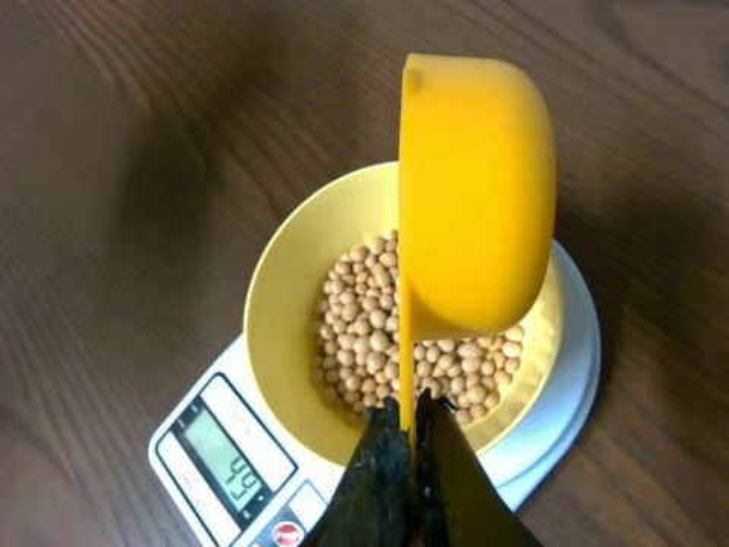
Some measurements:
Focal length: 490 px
Q: Forward distance along the approach axis, fingertips to the bowl seen at (277, 303)? Report lengths in cm.
A: about 10.7 cm
Q: Distance from the end of the fingers to the beans seen at (356, 327), please. Report lengths in cm.
A: about 11.8 cm
Q: What's the left-right separation from the fingertips to the scale seen at (217, 442)? Report lengths in cm.
A: left: 9.0 cm
Q: How much does the wrist need to advance for the fingertips to be even with the yellow scoop seen at (474, 199)? Report lengths in cm.
A: about 1.7 cm
Q: How far in front of the tool tip does the scale seen at (217, 442) sit along the gripper's axis, ignoring sideways offset? Report lengths in cm.
A: about 11.5 cm
Q: How far do I need to slide sideways to line up with the yellow scoop seen at (474, 199)? Report lengths in cm.
A: right: 1.5 cm
